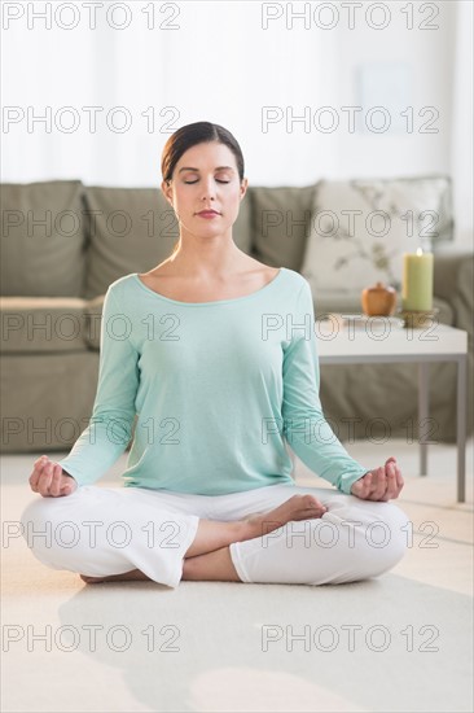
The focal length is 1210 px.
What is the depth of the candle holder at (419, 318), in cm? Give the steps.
Edges: (399, 317), (435, 317)
Physical size ≈ 8.8 cm
Apparent size = 435 - 399 = 36 px
Distance = focal length · physical size / apparent size = 1210 · 8.8 / 36 = 295.8 cm
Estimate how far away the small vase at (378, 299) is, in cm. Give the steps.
Edges: (361, 299), (396, 299)
Physical size ≈ 9.0 cm
Apparent size = 396 - 361 = 35 px
Distance = focal length · physical size / apparent size = 1210 · 9.0 / 35 = 311.1 cm
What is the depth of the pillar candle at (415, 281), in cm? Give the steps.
Edges: (419, 249), (417, 312)
Physical size ≈ 15.8 cm
Apparent size = √((419 - 417)² + (312 - 249)²) = 63 px
Distance = focal length · physical size / apparent size = 1210 · 15.8 / 63 = 303.5 cm
